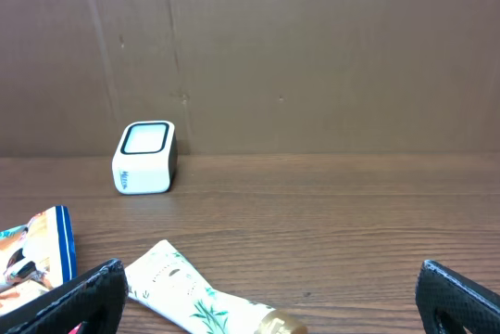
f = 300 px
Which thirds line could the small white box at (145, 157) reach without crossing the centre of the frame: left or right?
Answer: left
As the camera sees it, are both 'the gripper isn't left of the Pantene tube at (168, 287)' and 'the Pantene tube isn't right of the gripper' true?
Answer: yes
